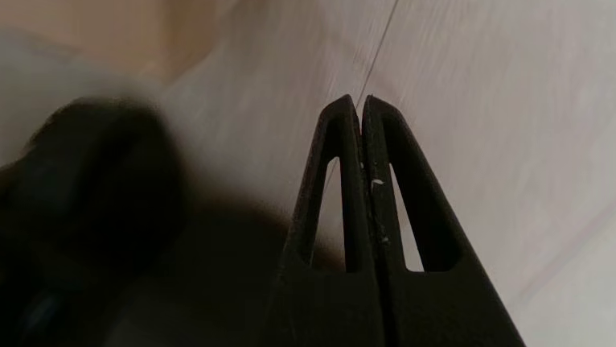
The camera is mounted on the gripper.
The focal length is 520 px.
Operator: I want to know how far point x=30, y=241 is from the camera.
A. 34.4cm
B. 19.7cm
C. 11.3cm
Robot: A
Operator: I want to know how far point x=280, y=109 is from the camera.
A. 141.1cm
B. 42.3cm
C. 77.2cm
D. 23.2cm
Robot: B
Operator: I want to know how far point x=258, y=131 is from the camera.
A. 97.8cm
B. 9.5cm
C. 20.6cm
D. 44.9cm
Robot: D
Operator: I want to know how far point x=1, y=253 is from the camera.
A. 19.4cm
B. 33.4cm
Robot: B
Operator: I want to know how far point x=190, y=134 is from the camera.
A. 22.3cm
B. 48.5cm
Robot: B
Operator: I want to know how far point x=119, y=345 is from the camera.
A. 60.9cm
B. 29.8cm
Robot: B
